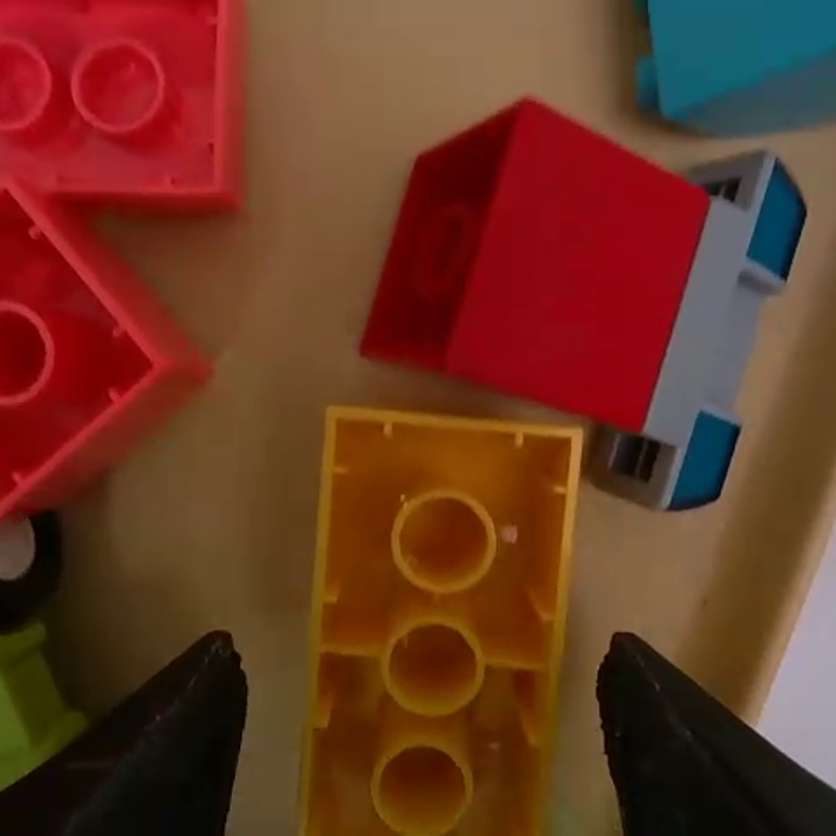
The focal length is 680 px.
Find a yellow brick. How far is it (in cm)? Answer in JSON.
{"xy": [444, 601], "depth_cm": 8.9}
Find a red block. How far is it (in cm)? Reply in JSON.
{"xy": [575, 281], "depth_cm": 8.1}
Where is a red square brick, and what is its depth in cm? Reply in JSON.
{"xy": [11, 357], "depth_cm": 9.2}
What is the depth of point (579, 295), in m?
0.081
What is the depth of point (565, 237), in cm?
7.9
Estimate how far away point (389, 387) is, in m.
0.108
